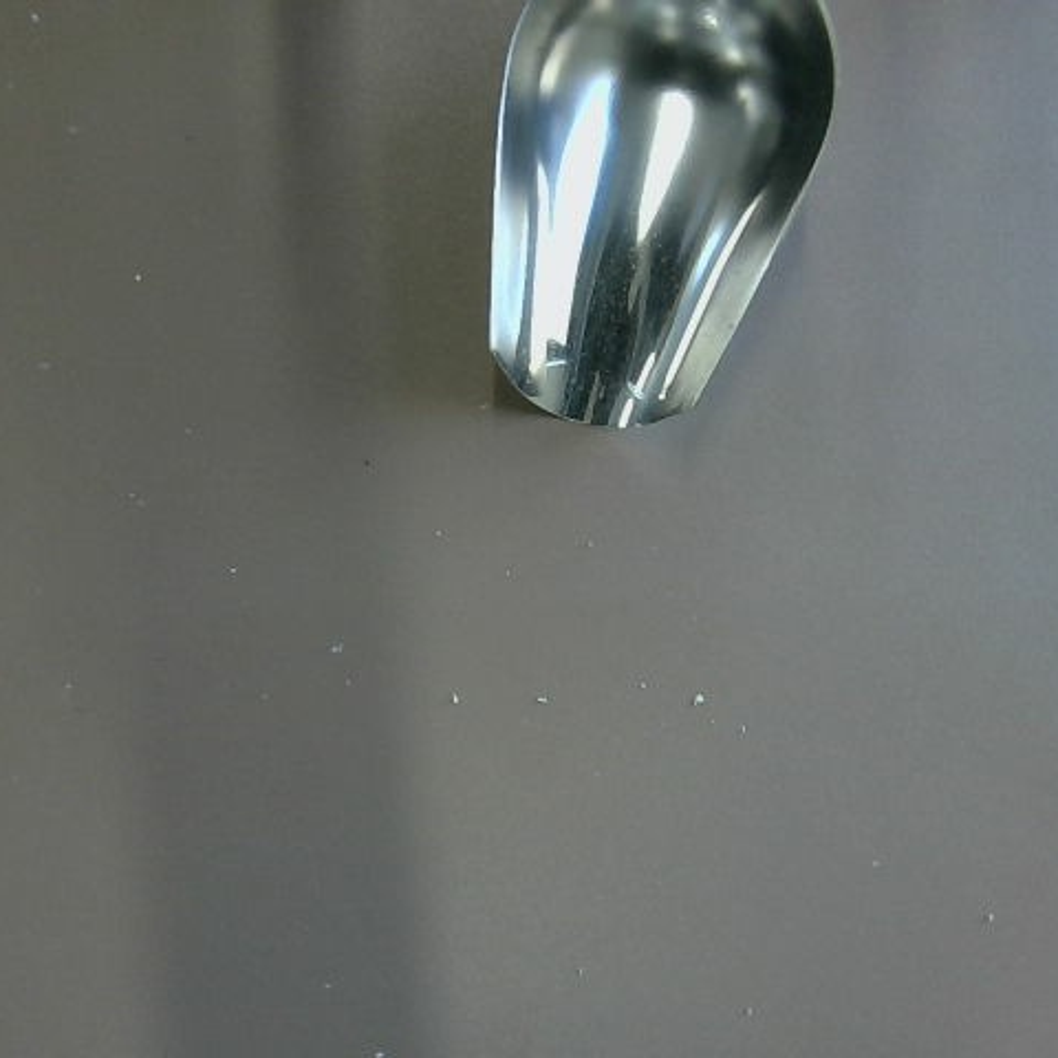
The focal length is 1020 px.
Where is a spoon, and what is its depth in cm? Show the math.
Pixel: (664, 122)
Opposite edges: (494, 204), (789, 217)
Span in the image = √((789 - 494)² + (217 - 204)²) = 295 px
Physical span ≈ 9.4 cm
Depth = focal length · physical span / span in the image = 1020 · 9.4 / 295 = 32.5 cm
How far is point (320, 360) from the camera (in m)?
0.342
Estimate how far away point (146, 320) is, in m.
0.342
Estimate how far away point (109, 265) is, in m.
0.341
